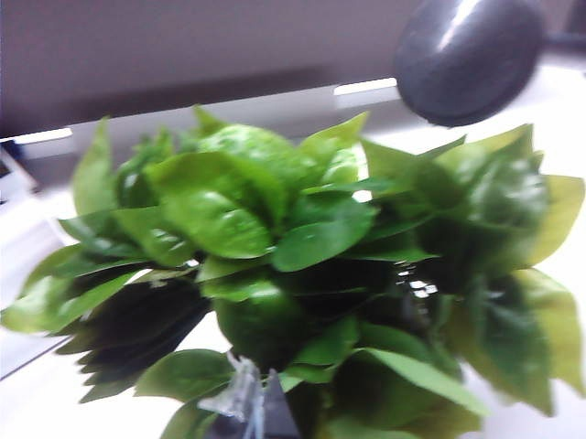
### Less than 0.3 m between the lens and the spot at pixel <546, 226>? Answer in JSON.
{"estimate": true}

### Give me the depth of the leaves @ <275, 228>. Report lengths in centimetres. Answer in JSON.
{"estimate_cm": 21.0}

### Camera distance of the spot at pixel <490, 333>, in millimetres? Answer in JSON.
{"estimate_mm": 207}

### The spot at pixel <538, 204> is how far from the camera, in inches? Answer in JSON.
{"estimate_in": 8.4}

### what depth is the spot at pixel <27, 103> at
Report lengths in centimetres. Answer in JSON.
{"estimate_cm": 53.4}

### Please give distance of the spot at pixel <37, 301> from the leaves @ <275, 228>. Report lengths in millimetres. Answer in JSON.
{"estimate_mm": 128}

